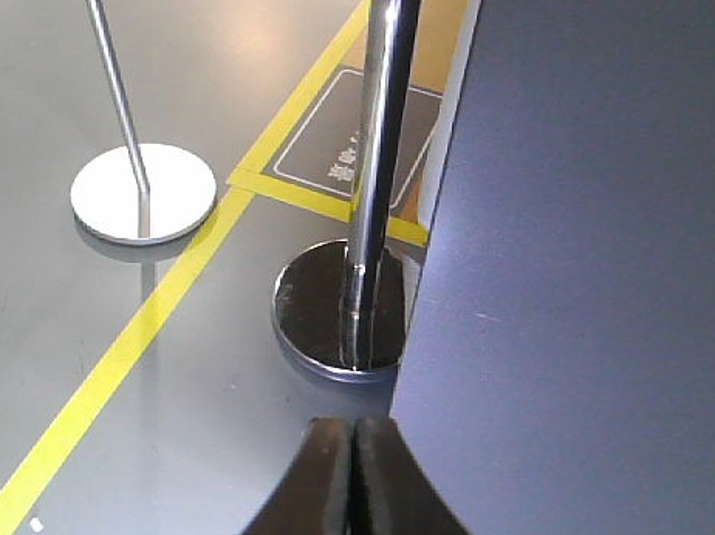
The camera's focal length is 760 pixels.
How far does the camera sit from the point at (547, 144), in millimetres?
531 millimetres
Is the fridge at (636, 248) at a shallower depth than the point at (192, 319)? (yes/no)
Yes
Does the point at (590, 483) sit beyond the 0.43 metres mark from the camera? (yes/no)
Yes
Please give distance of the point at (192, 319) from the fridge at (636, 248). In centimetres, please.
89.5 centimetres
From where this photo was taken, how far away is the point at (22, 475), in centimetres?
110.3 centimetres
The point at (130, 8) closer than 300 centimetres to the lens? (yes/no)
Yes
